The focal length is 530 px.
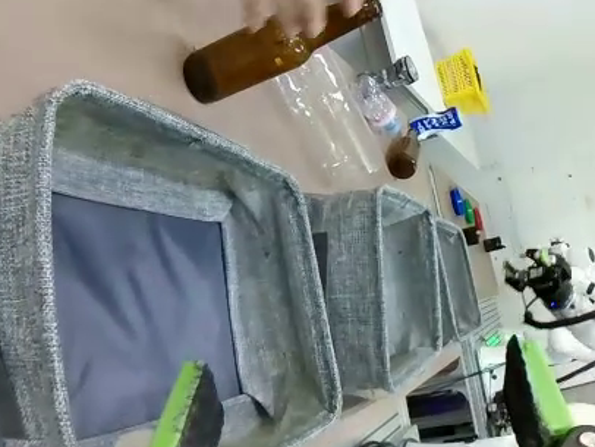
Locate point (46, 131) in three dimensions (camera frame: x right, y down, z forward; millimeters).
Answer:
(-119, -43, 230)

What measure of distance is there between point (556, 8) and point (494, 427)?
2.191 meters

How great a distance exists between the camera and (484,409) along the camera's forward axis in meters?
1.969

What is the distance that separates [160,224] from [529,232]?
340.1 centimetres

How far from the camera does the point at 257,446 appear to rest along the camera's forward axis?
370mm

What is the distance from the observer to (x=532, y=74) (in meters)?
3.314

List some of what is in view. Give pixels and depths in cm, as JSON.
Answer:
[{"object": "blue can", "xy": [433, 125], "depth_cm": 123.9}]

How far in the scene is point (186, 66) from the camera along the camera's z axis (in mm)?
484

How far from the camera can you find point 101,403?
31.4 cm

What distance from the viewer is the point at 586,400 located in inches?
97.34

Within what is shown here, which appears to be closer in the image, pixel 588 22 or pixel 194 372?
pixel 194 372

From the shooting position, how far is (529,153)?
11.057 ft

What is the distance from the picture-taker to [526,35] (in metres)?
2.823

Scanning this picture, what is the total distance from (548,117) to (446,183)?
1495mm

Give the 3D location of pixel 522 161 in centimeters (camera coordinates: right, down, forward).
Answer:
(154.0, -42.5, 339.7)

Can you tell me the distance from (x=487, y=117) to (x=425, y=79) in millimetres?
2117

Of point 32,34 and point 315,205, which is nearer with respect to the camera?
point 32,34

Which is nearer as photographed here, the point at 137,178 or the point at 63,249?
the point at 63,249
